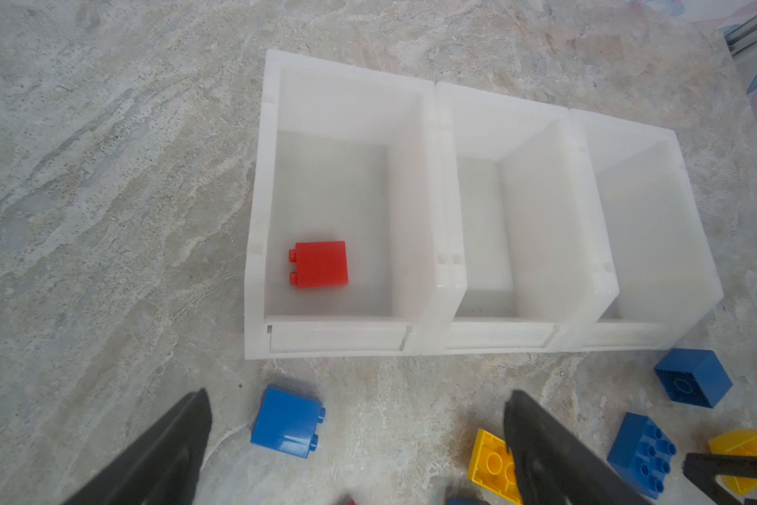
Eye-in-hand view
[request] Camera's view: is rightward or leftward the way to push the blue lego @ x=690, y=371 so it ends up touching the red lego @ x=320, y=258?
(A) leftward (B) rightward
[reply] A
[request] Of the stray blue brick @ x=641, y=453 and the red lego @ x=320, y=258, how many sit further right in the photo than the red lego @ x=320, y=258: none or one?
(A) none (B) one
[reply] B
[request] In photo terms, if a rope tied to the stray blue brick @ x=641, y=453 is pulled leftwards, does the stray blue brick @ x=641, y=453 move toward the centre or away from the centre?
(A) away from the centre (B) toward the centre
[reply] B
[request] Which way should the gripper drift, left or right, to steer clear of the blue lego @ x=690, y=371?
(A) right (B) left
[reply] B
